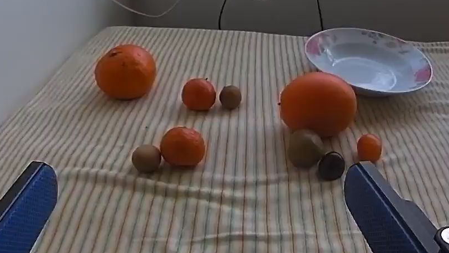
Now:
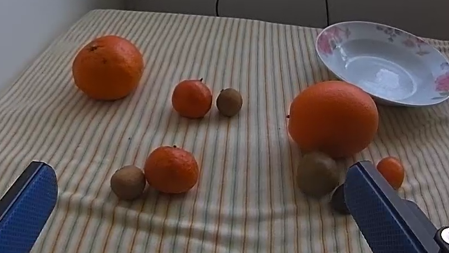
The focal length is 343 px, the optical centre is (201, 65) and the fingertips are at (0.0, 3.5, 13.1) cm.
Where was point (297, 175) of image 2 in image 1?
[288, 150]
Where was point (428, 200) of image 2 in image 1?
[405, 169]
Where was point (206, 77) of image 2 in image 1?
[210, 77]
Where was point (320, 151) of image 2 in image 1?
[307, 129]
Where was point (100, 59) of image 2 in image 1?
[119, 63]
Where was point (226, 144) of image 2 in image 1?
[228, 130]
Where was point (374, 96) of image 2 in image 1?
[355, 86]
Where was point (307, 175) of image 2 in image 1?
[296, 149]
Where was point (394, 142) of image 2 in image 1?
[375, 125]
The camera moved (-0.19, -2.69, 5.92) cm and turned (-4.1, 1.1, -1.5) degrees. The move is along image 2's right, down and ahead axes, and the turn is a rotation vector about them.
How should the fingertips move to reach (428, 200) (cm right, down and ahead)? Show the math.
Same point in image 1: (405, 169)
Lens distortion: too large to triangulate
Depth ≈ 21.9 cm
Right of the camera ≈ 18.5 cm
Down from the camera ≈ 11.0 cm
Offset = (right, down, depth) - fingertips = (18.5, 11.0, 21.9) - (0.0, 3.5, 13.1) = (18.5, 7.5, 8.8) cm
Between the fingers? no
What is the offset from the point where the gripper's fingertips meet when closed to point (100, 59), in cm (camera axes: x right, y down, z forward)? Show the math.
Same point in image 1: (119, 63)
Lens distortion: small
Corrected for the turn = (119, 63) rotated by (4.1, -1.1, 1.5) degrees = (112, 36)
Disparity in y = 36 - 59 = -23 px
Pixels from centre = 36 - 65 = -29 px
Depth = (focal length · move down - pixels from centre · move ahead) / disparity = (343 · (-2.69) - (-29) · 5.92) / (-23) = (-922.67 - (-171.68)) / (-23) = -750.99 / (-23) = 32.7 cm
Right of the camera ≈ -9.9 cm
Down from the camera ≈ -0.5 cm
Offset = (right, down, depth) - fingertips = (-9.9, -0.5, 32.7) - (0.0, 3.5, 13.1) = (-9.9, -4.0, 19.6) cm
Between the fingers? no
